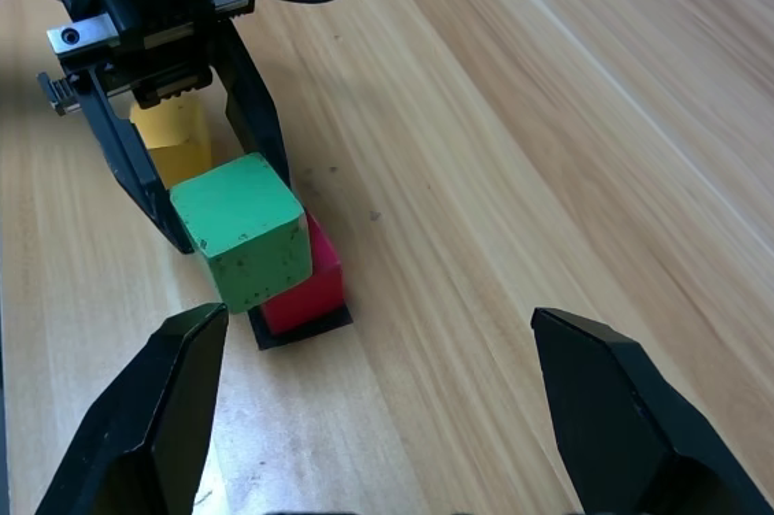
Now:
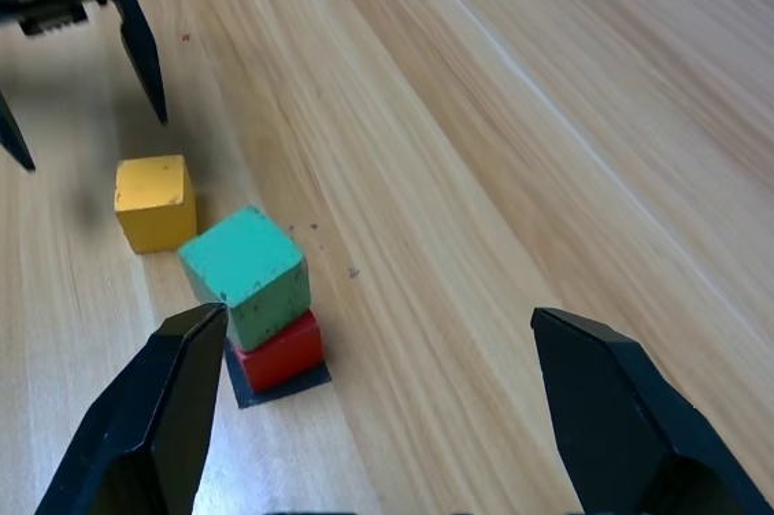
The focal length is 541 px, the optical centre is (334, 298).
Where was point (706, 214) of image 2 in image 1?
[744, 153]
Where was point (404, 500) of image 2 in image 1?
[429, 442]
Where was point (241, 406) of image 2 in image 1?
[262, 347]
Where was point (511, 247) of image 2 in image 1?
[537, 188]
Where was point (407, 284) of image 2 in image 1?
[430, 226]
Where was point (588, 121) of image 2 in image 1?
[618, 59]
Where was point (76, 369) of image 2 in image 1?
[93, 312]
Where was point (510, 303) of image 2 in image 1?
[535, 244]
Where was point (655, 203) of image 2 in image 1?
[689, 143]
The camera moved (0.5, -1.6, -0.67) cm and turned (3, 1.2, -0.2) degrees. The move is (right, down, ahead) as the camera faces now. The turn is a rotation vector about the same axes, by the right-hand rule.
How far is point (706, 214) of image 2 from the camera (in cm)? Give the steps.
Same point in image 1: (744, 153)
Lens distortion: small
Without the rotation = (744, 153) rotated by (-3, -1.2, 0.2) degrees = (722, 186)
Disparity in y = 186 − 214 = -28 px
Pixels from centre = 186 − 298 = -112 px
Depth = (focal length × move down − pixels from centre × move ahead) / disparity = (541 × (-1.6) − (-112) × (-0.67)) / (-28) = (-865.6 − 75.04) / (-28) = -940.64 / (-28) = 33.6 cm
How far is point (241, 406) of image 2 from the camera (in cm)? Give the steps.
Same point in image 1: (262, 347)
Lens distortion: small
Without the rotation = (262, 347) rotated by (-3, -1.2, 0.2) degrees = (250, 376)
Disparity in y = 376 − 406 = -30 px
Pixels from centre = 376 − 298 = 78 px
Depth = (focal length × move down − pixels from centre × move ahead) / disparity = (541 × (-1.6) − 78 × (-0.67)) / (-30) = (-865.6 − (-52.26)) / (-30) = -813.34 / (-30) = 27.1 cm
